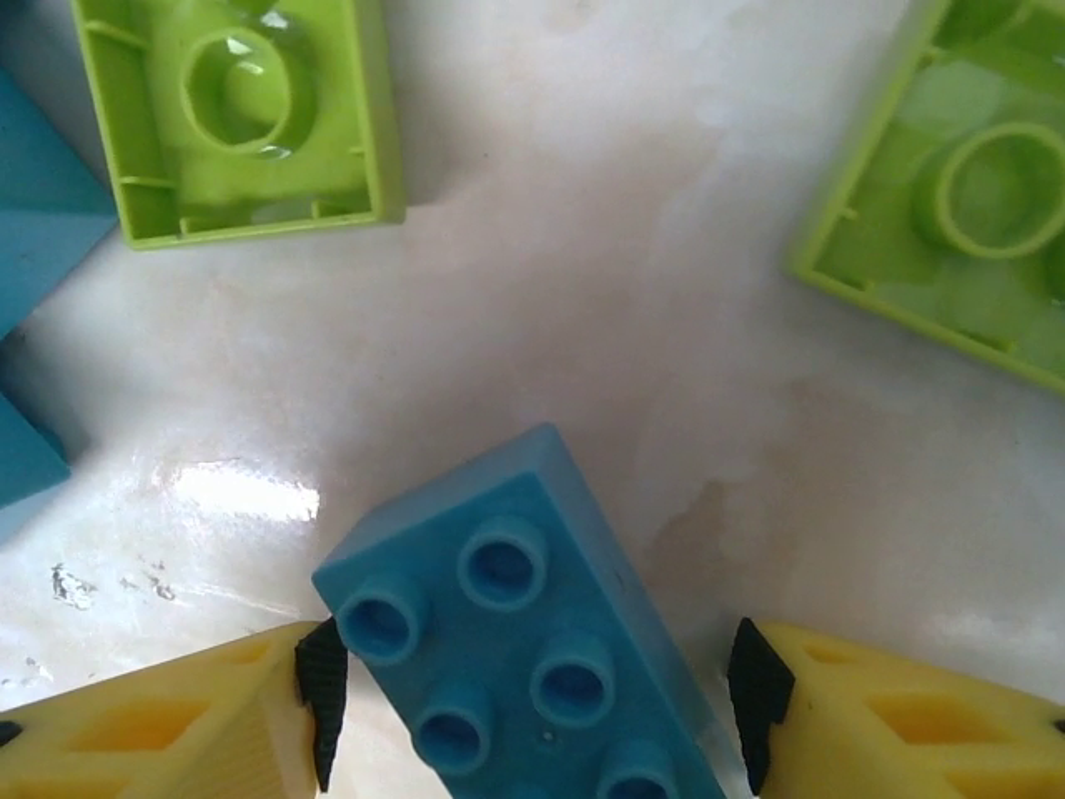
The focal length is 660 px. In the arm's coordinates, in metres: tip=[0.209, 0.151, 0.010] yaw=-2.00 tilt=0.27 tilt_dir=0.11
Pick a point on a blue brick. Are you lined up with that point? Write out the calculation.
Blue brick: at (490, 600)
Going straight down, the gripper lands at: (537, 654)
Error right in the image ≈ -0.002 m
Error up in the image ≈ 0.020 m
Image right, in the arm's axes = (cos(yaw), sin(yaw)) = (cos(-2.00), sin(-2.00)) = (-0.416, -0.909)
Image up, in the arm's axes = (-sin(yaw), cos(yaw)) = (0.909, -0.416)
Move = error right × image right + error up × image up = -0.002 × (-0.416, -0.909) + 0.020 × (0.909, -0.416) = (0.019, -0.007) m
Goal = tip + move = (0.209, 0.151) + (0.019, -0.007) = (0.228, 0.144) m
Length of the move = √(0.019² + (-0.007)²) = 0.02025 m
Lined up (within 0.02 m)? 0.02025 ≥ 0.02, so no
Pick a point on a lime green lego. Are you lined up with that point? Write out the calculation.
Lime green lego: at (245, 112)
Going straight down, the gripper lands at: (537, 654)
Error right in the image ≈ -0.033 m
Error up in the image ≈ 0.072 m
Image right, in the arm's axes = (cos(yaw), sin(yaw)) = (cos(-2.00), sin(-2.00)) = (-0.416, -0.909)
Image up, in the arm's axes = (-sin(yaw), cos(yaw)) = (0.909, -0.416)
Move = error right × image right + error up × image up = -0.033 × (-0.416, -0.909) + 0.072 × (0.909, -0.416) = (0.079, 0.000) m
Goal = tip + move = (0.209, 0.151) + (0.079, 0.000) = (0.288, 0.151) m
Length of the move = √(0.079² + 0.000²) = 0.079 m
Lined up (within 0.02 m)? 0.079 ≥ 0.02, so no
